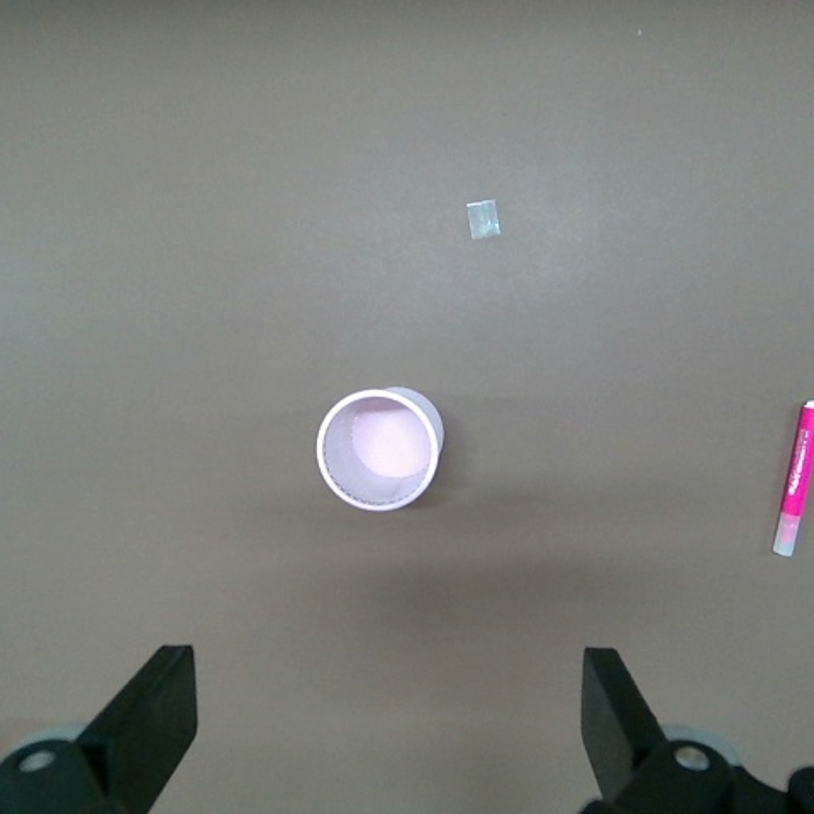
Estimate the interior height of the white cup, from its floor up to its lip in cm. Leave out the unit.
9.0
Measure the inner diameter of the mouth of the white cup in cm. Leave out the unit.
8.1
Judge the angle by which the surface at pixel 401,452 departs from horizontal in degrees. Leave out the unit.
3
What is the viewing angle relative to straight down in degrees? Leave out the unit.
9
